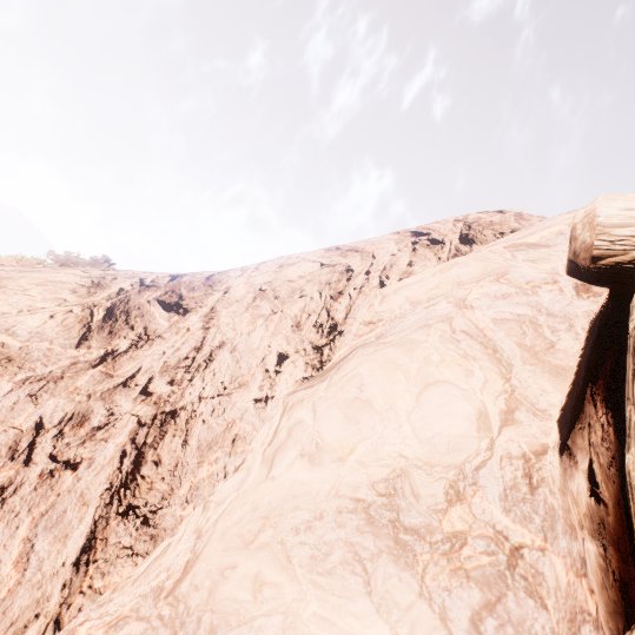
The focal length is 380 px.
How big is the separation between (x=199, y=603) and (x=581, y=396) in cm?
138

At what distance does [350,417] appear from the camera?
106 cm

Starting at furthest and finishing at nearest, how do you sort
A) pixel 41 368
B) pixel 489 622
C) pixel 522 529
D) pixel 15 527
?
pixel 41 368
pixel 15 527
pixel 522 529
pixel 489 622

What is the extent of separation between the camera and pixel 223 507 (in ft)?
3.40

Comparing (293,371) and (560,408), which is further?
(293,371)

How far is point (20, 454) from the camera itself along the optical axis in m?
1.69

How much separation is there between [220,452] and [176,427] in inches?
11.0

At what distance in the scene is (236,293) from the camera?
10.5 ft

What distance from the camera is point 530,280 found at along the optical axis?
1.60 meters

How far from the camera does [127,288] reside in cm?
304

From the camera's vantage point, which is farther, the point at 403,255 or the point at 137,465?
the point at 403,255

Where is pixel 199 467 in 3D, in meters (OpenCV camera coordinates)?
(-0.60, 0.78, 1.94)

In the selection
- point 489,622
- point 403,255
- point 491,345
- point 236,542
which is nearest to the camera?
point 489,622

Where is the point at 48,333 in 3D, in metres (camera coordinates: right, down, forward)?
(-1.60, 0.10, 2.30)

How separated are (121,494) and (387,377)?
4.51 feet

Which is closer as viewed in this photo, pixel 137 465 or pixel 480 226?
pixel 137 465

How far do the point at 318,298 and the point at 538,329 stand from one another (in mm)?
1946

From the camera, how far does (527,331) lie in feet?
4.34

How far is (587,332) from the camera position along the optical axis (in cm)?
133

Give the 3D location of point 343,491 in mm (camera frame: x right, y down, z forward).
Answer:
(62, 408, 865)

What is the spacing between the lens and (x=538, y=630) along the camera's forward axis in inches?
23.4

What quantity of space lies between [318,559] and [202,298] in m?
2.65

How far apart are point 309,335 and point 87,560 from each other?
175cm
